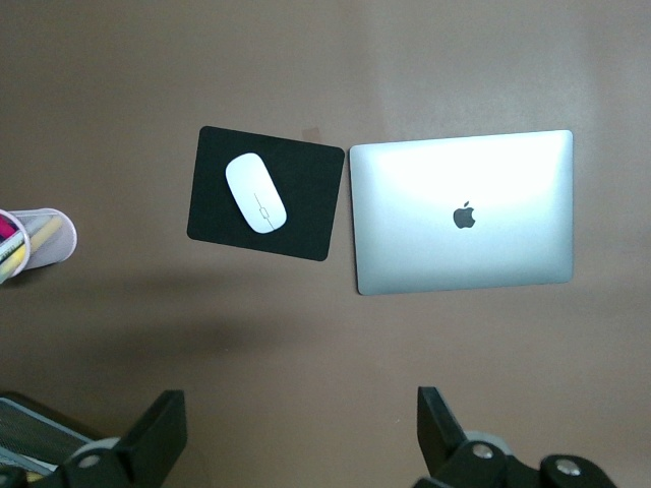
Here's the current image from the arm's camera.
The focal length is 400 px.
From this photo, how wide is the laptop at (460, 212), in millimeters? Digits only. 210
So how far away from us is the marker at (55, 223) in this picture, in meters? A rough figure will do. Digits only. 0.54
